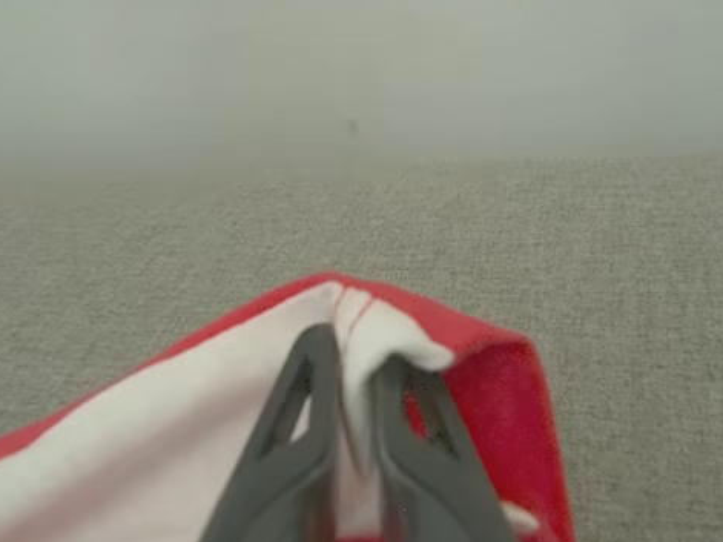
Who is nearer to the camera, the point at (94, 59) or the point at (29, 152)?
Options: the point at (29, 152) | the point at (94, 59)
the point at (94, 59)
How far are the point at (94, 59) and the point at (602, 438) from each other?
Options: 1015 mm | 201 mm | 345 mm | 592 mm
345 mm
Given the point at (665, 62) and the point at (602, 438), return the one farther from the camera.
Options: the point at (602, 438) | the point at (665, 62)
the point at (665, 62)
